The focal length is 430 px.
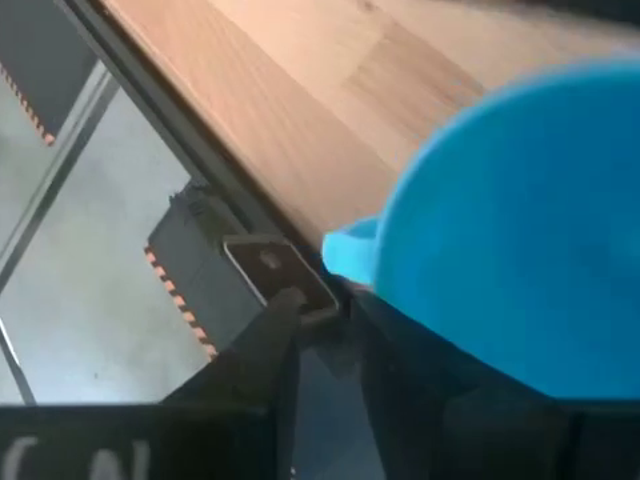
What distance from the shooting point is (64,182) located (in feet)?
5.240

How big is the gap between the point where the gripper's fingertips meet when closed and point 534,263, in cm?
6.8

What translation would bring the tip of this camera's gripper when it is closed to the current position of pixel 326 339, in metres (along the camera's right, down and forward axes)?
(0.000, 0.022, 0.064)

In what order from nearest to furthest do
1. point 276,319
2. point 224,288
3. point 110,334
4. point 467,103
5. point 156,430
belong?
point 156,430, point 276,319, point 224,288, point 467,103, point 110,334

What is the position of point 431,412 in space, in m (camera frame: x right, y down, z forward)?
(0.017, 0.026, 0.066)

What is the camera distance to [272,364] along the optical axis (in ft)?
0.221

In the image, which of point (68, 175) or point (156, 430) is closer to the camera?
point (156, 430)

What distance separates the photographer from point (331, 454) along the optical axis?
0.191 metres

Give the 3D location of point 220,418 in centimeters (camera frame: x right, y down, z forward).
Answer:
(-0.8, 1.4, 3.3)

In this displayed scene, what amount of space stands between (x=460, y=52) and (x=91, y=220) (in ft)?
5.252

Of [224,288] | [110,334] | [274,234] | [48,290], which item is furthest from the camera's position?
[48,290]

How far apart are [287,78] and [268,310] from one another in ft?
0.519

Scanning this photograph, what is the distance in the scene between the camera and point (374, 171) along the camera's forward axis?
0.194 meters

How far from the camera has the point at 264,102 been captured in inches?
8.77

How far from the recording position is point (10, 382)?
1.737 meters

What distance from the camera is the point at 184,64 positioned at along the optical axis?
0.253 m

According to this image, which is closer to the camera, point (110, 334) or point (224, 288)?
point (224, 288)

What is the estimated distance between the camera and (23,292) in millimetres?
1717

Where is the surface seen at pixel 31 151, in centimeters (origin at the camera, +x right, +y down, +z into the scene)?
(-123.2, -37.8, 173.7)

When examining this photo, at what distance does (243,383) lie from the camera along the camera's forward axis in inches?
2.41

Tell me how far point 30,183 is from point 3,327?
64.7 cm

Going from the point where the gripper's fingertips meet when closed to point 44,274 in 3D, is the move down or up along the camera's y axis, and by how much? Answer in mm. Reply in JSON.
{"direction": "down", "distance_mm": 119}

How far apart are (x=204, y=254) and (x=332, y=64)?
0.111 meters

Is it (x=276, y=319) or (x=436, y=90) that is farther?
(x=436, y=90)

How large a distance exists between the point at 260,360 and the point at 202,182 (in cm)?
17.6

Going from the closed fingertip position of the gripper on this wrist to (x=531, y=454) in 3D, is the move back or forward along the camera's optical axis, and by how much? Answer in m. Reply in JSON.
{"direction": "back", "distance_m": 0.064}

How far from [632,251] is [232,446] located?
0.144 metres
